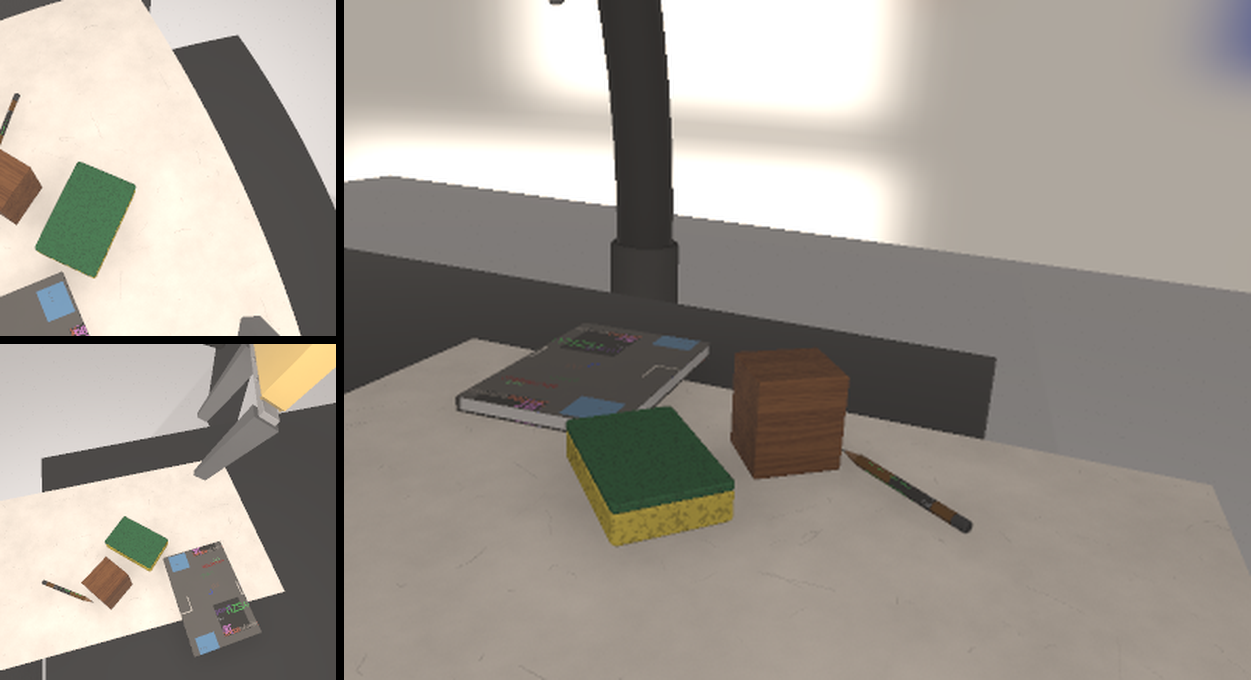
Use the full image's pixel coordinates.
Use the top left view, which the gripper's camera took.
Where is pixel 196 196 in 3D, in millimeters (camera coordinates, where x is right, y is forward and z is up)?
(35, 434, -34)

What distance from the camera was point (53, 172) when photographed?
0.42 metres

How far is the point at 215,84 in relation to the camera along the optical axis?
0.50 m

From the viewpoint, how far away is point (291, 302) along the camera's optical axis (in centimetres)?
40.6

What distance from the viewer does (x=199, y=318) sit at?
0.38 m

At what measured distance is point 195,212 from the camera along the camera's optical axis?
426 millimetres

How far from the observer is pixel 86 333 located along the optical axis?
346 mm

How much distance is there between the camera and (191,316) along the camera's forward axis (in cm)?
38.2

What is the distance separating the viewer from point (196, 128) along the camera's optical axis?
1.535ft

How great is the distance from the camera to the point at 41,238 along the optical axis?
36.2 cm
